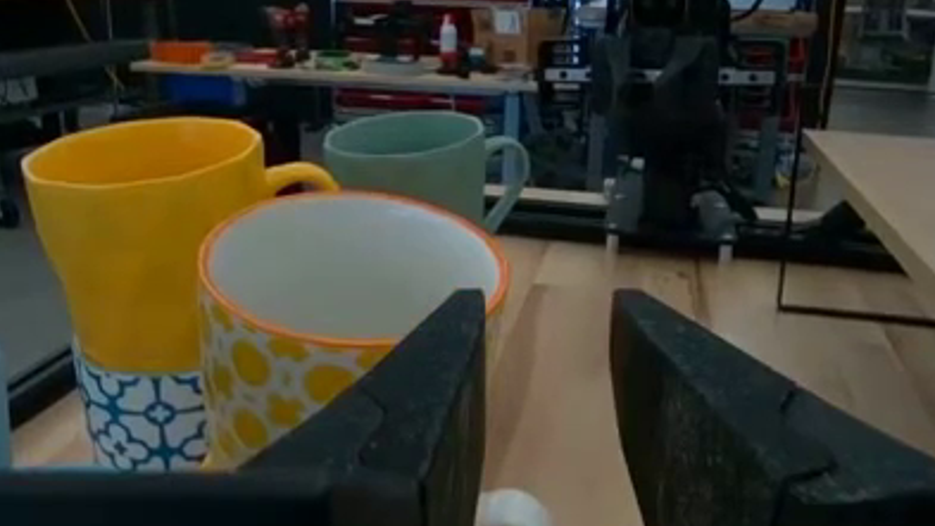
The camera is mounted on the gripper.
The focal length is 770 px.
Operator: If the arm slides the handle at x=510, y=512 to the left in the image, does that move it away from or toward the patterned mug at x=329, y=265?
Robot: toward
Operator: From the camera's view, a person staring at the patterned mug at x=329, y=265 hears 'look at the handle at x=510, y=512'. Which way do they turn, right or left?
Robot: right
